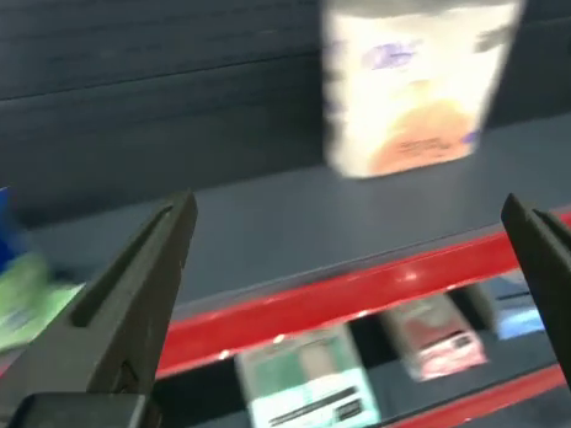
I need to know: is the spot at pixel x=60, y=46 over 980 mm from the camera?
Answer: no
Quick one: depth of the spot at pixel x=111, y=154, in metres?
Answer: That's 0.519 m.
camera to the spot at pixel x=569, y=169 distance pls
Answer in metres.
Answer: The depth is 0.385 m.
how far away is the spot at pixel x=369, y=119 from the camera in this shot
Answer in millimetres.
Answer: 350 mm, roughly.
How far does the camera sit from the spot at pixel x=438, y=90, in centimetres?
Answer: Maybe 34.4 cm.
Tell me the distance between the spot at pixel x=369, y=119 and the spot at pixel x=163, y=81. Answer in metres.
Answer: Best guess: 0.298 m.
